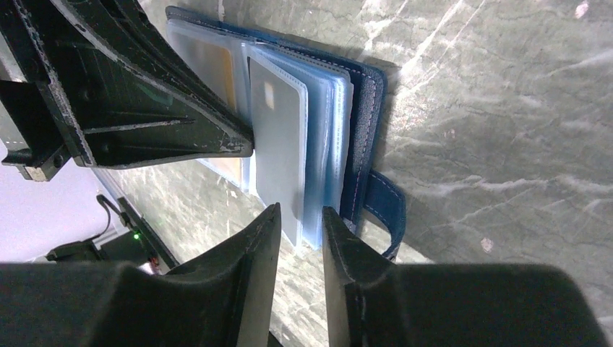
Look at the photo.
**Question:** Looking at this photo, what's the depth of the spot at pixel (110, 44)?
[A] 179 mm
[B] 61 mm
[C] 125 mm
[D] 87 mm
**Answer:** [C]

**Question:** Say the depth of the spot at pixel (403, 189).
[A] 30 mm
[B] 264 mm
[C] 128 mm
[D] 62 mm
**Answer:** [C]

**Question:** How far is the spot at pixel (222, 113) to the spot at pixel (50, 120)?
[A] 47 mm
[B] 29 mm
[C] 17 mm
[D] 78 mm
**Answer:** [D]

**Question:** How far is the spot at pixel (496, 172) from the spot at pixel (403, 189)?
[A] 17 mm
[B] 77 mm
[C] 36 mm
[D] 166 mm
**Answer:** [C]

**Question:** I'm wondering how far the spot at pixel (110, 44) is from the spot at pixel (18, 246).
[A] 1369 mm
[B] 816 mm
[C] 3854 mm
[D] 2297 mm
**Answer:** [B]

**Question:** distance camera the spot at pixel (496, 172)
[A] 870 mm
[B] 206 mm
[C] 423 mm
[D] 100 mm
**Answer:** [D]

